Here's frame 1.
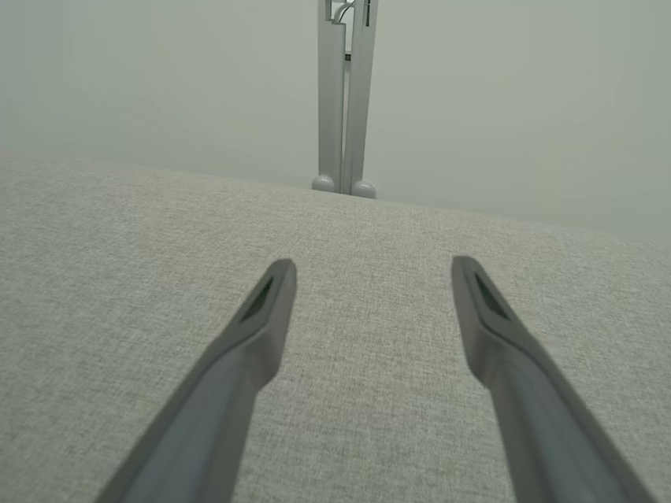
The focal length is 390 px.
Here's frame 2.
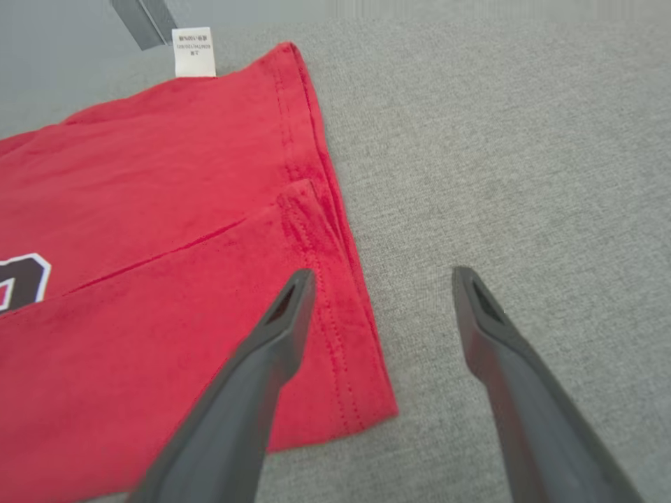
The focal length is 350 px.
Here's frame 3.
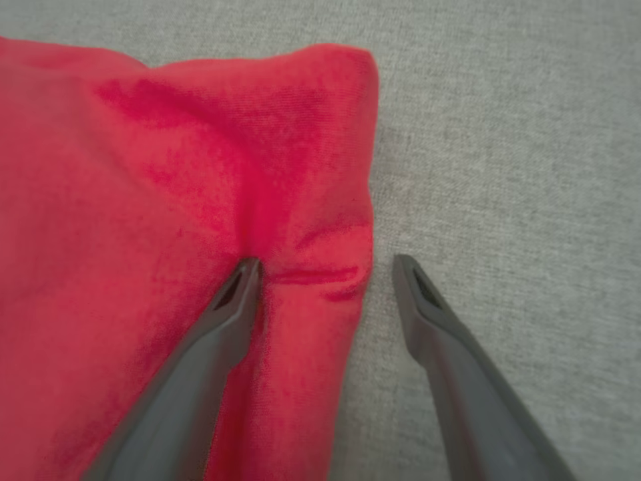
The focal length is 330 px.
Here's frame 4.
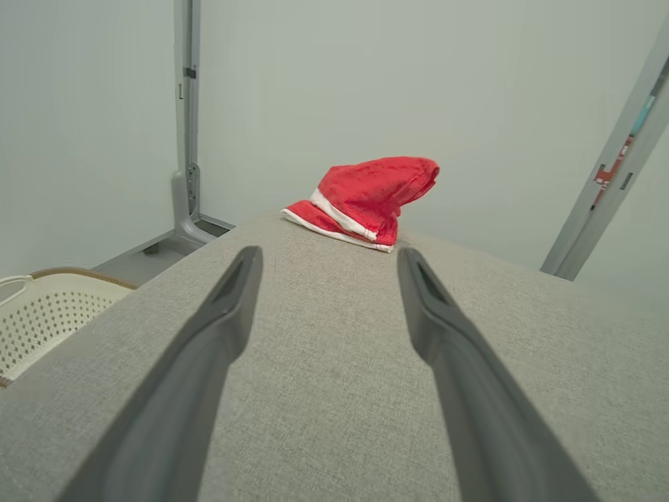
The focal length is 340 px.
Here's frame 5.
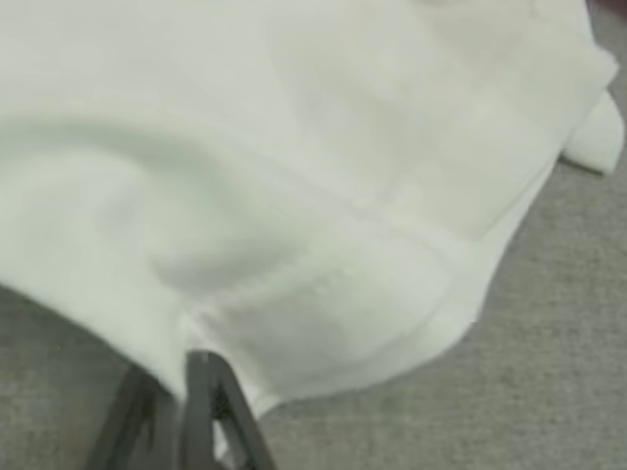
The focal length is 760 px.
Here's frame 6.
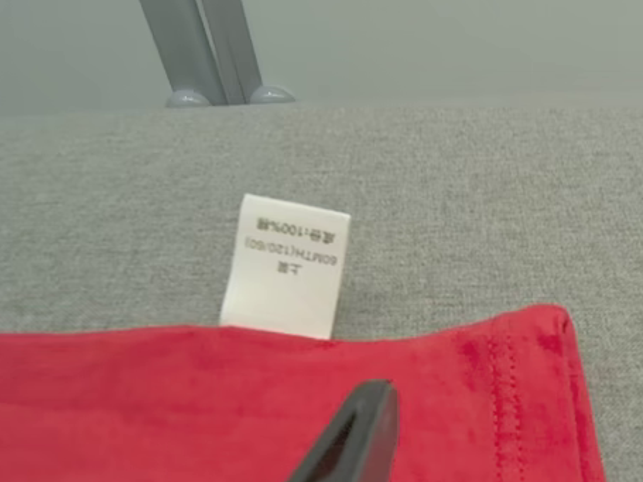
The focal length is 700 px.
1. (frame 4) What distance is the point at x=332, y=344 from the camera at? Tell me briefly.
It's about 11.6 inches away.
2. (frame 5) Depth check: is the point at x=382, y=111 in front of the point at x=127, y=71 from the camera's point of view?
no
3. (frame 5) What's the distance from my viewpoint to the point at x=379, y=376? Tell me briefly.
About 4.5 inches.
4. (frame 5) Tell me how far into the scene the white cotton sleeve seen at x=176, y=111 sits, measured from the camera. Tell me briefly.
Estimated at 4.4 inches.
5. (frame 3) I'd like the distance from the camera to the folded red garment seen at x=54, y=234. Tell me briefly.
About 4.1 inches.
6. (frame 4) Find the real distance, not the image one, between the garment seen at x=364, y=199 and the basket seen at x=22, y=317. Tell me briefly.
The distance is about 25.6 inches.
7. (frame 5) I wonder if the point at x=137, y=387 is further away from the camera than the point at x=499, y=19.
no
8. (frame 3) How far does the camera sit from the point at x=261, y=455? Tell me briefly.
Around 3.3 inches.
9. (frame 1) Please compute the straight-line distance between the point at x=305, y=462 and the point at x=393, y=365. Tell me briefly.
The distance is about 2.3 inches.
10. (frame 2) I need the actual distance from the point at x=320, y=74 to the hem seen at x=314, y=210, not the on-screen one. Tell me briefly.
Around 4.9 inches.
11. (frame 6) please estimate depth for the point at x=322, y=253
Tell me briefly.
About 6.8 inches from the camera.
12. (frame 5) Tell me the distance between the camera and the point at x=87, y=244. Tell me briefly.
It's roughly 3.9 inches from the lens.
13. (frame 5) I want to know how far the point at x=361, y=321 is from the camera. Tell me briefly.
Roughly 4.4 inches from the viewpoint.
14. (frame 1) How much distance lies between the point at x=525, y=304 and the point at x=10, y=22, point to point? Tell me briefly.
Just about 33.1 inches.
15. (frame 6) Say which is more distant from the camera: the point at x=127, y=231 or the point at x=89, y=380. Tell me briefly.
My answer is the point at x=127, y=231.
